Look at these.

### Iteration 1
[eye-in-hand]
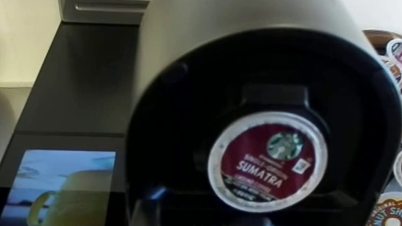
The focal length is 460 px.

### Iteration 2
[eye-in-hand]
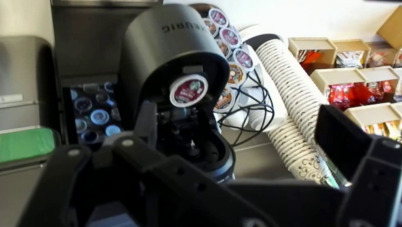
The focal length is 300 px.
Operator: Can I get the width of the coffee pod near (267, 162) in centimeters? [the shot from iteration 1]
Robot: 5.1 cm
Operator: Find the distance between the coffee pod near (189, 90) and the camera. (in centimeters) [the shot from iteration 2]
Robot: 36.4 cm
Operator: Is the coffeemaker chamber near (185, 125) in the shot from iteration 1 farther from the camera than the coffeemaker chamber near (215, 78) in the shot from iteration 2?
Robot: no
